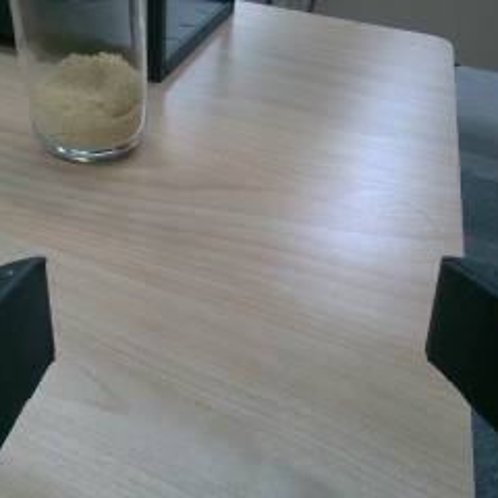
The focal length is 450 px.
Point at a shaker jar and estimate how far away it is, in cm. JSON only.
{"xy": [79, 36], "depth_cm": 19.0}
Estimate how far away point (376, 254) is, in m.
0.20
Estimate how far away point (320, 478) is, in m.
0.12
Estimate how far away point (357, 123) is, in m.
0.29
